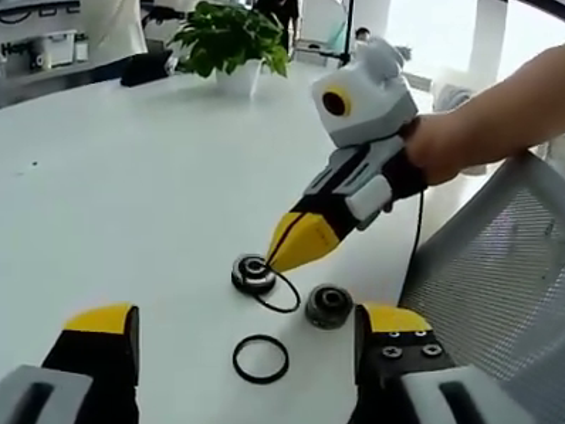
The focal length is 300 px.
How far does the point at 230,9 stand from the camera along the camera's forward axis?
2.455 feet

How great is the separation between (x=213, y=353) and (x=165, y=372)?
0.043 m

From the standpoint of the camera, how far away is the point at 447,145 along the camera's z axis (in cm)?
22.7

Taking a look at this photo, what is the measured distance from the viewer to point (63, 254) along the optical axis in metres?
0.271

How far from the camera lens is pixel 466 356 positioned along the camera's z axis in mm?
186

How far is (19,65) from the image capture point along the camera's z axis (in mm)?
1465

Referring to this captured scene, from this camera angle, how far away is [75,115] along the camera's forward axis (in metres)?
0.637

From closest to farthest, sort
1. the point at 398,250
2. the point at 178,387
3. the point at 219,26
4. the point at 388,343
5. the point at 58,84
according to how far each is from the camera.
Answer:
the point at 388,343, the point at 178,387, the point at 398,250, the point at 219,26, the point at 58,84

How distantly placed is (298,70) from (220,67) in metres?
0.893

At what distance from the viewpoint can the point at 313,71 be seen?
1580 millimetres

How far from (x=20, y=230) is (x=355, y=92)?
418 mm

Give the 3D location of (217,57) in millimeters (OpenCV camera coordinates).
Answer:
(-188, -454, 789)

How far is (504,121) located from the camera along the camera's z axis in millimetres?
221

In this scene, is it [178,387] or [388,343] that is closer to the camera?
[388,343]

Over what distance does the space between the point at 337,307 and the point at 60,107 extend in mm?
932

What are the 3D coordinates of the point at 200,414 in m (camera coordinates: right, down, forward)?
(-0.055, 0.150, 0.177)

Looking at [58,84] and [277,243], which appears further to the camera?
[58,84]

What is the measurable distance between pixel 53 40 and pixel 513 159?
258.0 centimetres

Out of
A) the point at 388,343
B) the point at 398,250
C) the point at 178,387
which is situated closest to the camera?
the point at 388,343

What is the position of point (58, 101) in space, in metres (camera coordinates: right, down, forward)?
(-0.742, -0.345, 0.745)

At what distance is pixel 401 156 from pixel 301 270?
0.164 m

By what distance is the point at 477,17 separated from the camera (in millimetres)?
3371

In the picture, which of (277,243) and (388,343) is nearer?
(388,343)
